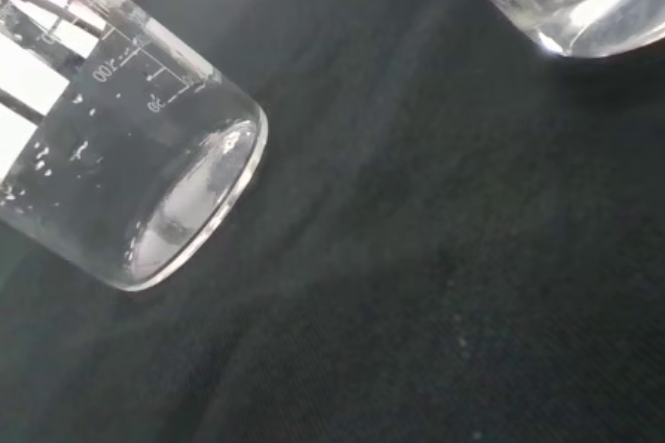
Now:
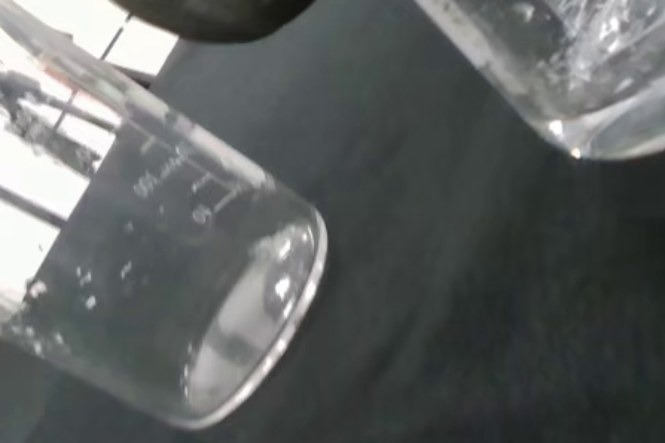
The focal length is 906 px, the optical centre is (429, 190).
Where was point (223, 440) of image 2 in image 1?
[157, 301]
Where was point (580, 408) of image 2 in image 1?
[432, 262]
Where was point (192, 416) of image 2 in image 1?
[132, 282]
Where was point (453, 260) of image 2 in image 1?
[363, 151]
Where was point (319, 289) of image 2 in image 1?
[253, 176]
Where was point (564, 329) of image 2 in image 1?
[434, 203]
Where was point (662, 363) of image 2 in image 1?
[497, 226]
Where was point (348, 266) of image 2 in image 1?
[281, 157]
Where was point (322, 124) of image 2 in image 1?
[280, 34]
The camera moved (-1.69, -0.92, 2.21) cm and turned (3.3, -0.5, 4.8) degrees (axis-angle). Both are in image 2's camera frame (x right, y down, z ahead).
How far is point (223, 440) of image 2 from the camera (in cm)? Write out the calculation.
Same point in image 1: (157, 301)
Lens distortion: small
With the camera's turn undone = (157, 301) rotated by (-3.3, 0.5, -4.8) degrees = (176, 376)
Parallax in y = 376 - 440 = -64 px
Pixels from centre = 376 - 190 = 186 px
Depth = (focal length * move down - pixels from centre * move ahead) / parallax = (906 * (-0.92) - 186 * 2.21) / (-64) = (-833.52 - 411.06) / (-64) = -1244.58 / (-64) = 19.4 cm
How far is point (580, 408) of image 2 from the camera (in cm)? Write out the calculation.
Same point in image 1: (432, 262)
Lens distortion: small
With the camera's turn undone = (432, 262) rotated by (-3.3, 0.5, -4.8) degrees = (448, 314)
Parallax in x = 448 - 580 = -132 px
Pixels from centre = 448 - 429 = 19 px
Depth = (focal length * move right - pixels from centre * move ahead) / parallax = (906 * (-1.69) - 19 * 2.21) / (-132) = (-1531.14 - 41.99) / (-132) = -1573.13 / (-132) = 11.9 cm
